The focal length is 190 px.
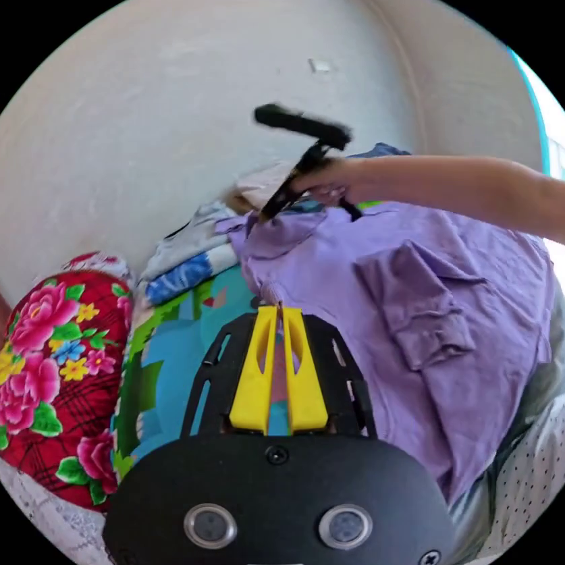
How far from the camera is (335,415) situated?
0.06 m

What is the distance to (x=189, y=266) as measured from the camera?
2.026ft

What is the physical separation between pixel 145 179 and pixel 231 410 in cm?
112.5

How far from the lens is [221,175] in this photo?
3.005 feet

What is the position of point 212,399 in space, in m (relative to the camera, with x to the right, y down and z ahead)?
(-0.027, 0.044, 0.061)

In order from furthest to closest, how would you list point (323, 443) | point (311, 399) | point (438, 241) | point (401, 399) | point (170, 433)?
1. point (438, 241)
2. point (170, 433)
3. point (401, 399)
4. point (311, 399)
5. point (323, 443)

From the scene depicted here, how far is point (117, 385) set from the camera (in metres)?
0.35

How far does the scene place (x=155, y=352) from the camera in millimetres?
435

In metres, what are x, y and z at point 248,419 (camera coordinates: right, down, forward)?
(-0.012, 0.048, 0.056)

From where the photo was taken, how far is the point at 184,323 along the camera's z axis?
0.50 metres

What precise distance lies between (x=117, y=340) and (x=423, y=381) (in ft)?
2.52

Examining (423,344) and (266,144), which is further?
(266,144)

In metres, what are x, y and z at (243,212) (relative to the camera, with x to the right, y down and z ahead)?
(-0.185, -0.334, 0.872)

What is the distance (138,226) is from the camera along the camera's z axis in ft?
2.72

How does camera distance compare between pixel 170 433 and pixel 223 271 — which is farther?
pixel 223 271

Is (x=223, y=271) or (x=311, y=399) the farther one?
(x=223, y=271)

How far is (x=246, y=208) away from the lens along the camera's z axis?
2.763 ft

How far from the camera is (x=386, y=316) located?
0.966 ft

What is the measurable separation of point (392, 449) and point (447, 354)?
0.27 metres

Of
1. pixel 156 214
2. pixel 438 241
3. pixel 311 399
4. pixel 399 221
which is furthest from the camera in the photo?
pixel 156 214

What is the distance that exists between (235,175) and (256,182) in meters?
0.19

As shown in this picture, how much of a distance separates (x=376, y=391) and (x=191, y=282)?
2.063ft

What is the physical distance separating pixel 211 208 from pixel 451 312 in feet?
2.87
